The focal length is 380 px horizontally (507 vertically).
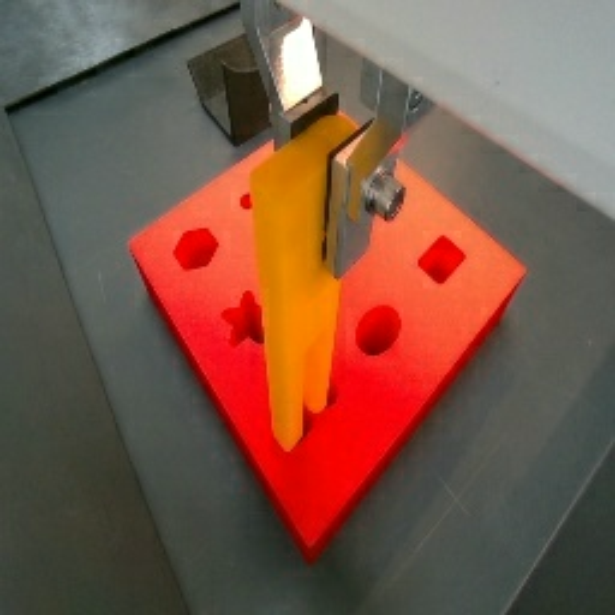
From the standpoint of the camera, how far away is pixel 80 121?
469 millimetres

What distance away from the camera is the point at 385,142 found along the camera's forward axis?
0.115 metres

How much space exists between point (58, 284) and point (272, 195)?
305 millimetres

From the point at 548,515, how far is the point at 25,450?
345 millimetres

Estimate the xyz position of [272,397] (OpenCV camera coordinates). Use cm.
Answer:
(-1.4, 3.4, 19.7)

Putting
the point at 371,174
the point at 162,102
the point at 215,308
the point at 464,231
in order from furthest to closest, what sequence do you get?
1. the point at 162,102
2. the point at 464,231
3. the point at 215,308
4. the point at 371,174

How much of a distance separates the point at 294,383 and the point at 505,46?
0.463 ft

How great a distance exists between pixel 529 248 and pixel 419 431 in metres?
0.194

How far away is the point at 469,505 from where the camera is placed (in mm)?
262

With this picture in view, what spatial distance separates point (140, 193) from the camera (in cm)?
40.8

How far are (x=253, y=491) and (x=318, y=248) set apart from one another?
0.175 m

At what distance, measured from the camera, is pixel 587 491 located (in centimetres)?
26.3

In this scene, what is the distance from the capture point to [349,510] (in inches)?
9.65

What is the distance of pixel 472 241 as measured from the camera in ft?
0.998

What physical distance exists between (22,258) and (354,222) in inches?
12.91

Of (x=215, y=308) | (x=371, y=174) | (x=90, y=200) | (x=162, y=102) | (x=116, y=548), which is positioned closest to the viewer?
(x=371, y=174)

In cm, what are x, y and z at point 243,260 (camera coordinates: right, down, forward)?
(-4.5, -2.9, 29.8)

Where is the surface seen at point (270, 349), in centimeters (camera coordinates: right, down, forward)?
(-1.3, 1.3, 16.8)

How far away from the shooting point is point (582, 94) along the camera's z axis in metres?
0.057

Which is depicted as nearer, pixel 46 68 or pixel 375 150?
pixel 375 150

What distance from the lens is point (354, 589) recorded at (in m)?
0.240

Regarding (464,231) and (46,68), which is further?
(46,68)
